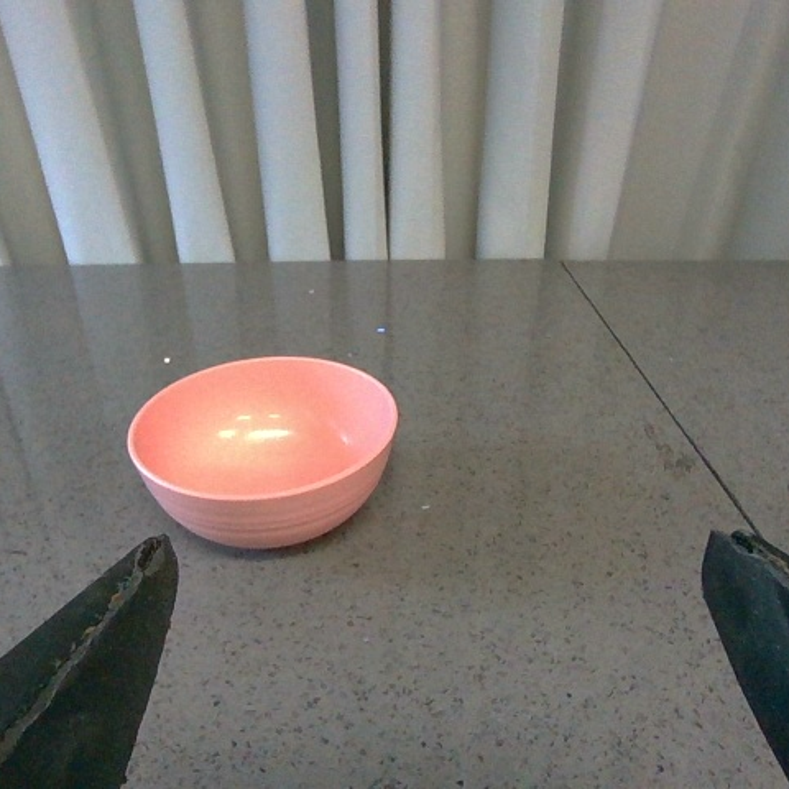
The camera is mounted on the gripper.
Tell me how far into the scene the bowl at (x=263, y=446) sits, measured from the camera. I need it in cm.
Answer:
Somewhere near 39.0 cm.
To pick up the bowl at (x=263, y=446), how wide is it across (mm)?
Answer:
About 122 mm.
